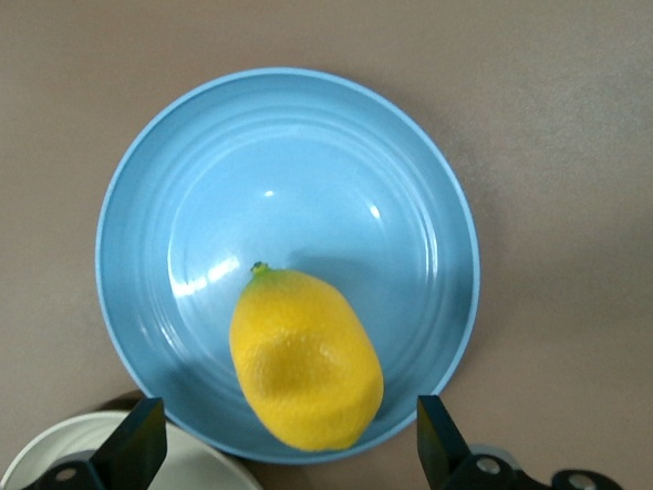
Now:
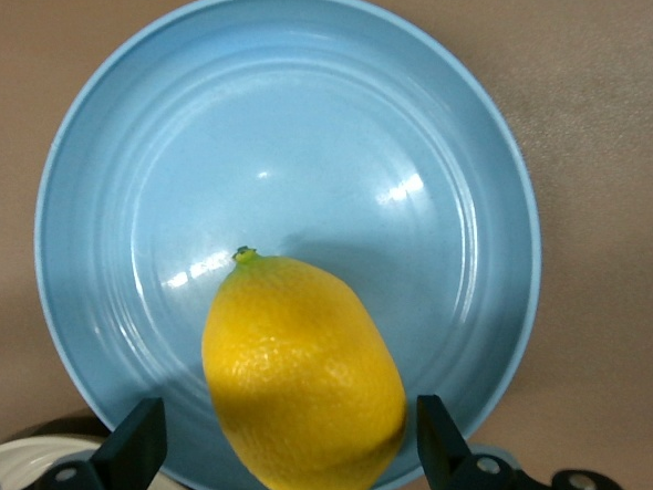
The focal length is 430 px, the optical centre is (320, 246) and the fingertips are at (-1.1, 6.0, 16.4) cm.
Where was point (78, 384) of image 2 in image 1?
[130, 369]
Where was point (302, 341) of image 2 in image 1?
[304, 331]
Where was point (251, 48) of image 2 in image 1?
[261, 108]
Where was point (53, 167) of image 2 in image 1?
[110, 201]
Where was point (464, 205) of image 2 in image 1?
[426, 227]
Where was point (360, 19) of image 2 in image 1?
[343, 90]
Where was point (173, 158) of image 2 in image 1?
[200, 191]
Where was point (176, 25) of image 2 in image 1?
[204, 94]
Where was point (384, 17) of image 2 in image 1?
[361, 91]
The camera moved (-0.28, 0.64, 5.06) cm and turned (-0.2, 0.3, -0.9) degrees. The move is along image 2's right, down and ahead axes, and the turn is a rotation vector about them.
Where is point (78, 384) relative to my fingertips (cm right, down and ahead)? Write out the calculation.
Match in image 1: (130, 369)
Lens distortion: small
Corrected for the turn = (130, 369) rotated by (0.2, -0.3, 0.9) degrees = (126, 365)
Parallax in x = 126 - 78 = 48 px
Pixels from centre = 126 - 320 = -194 px
Depth = (focal length · move right - pixels from centre · move ahead) / parallax = (430 · (-0.28) - (-194) · 5.06) / 48 = (-120.4 - (-981.64)) / 48 = 861.24 / 48 = 17.9 cm
Right of the camera ≈ -10.2 cm
Down from the camera ≈ 5.9 cm
From the fingertips = (right, down, depth) - fingertips = (-10.2, 5.9, 17.9) - (-1.1, 6.0, 16.4) = (-9.1, -0.1, 1.5) cm
Between the fingers? no
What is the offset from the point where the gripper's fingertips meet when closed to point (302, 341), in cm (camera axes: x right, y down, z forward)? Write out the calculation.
Match in image 1: (304, 331)
Lens distortion: small
Corrected for the turn = (304, 331) rotated by (0.2, -0.3, 0.9) degrees = (300, 329)
Parallax in y = 329 - 341 = -12 px
Pixels from centre = 329 - 246 = 83 px
Depth = (focal length · move down - pixels from centre · move ahead) / parallax = (430 · 0.64 - 83 · 5.06) / (-12) = (275.2 - 419.98) / (-12) = -144.78 / (-12) = 12.1 cm
Right of the camera = (x - centre x) · depth / focal length = (302 - 320) · 12.1 / 430 = -0.5 cm
Down from the camera = (y - centre y) · depth / focal length = (341 - 246) · 12.1 / 430 = 2.7 cm
From the fingertips = (right, down, depth) - fingertips = (-0.5, 2.7, 12.1) - (-1.1, 6.0, 16.4) = (0.6, -3.3, -4.3) cm
Between the fingers? no
